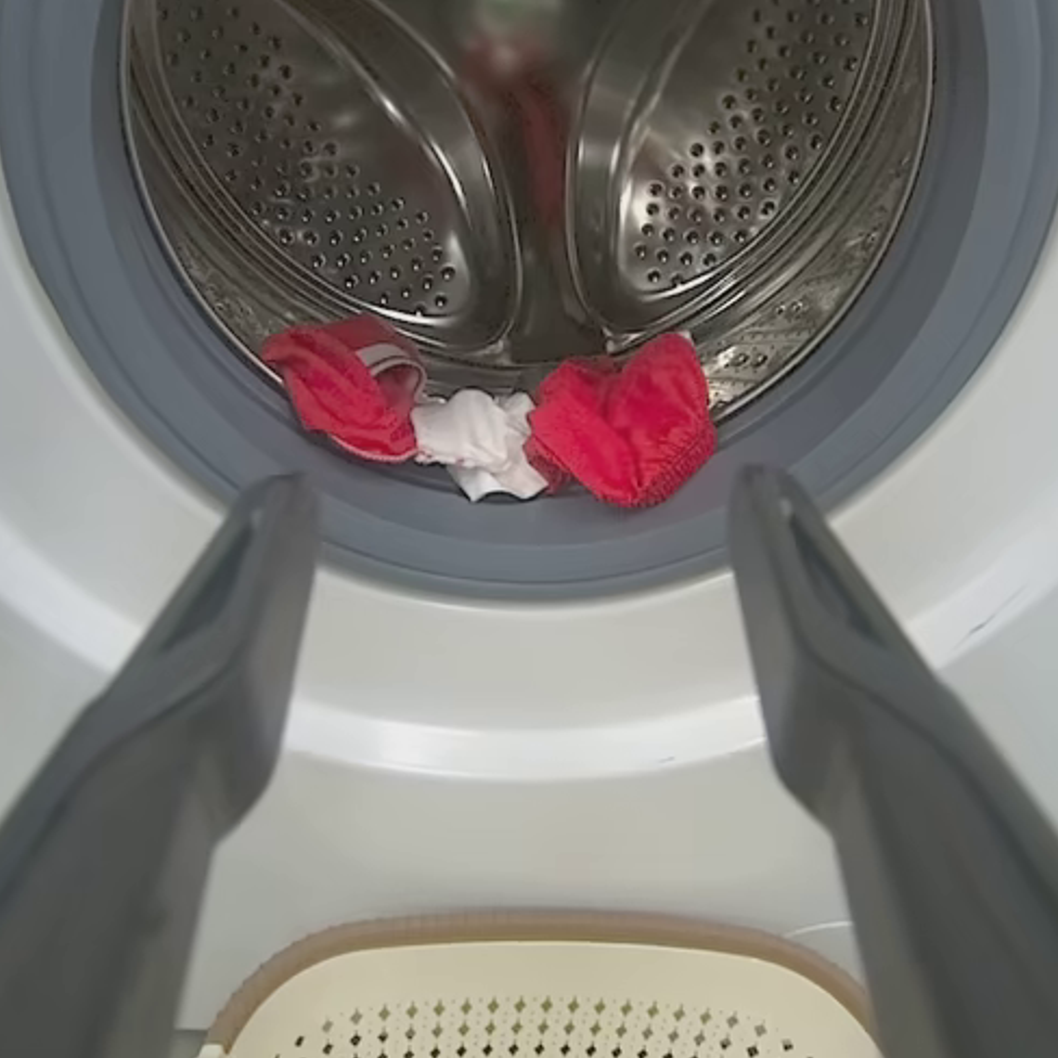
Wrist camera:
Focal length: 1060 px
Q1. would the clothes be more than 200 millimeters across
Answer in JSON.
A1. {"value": false}

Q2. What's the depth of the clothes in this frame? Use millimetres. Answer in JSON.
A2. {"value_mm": 443}

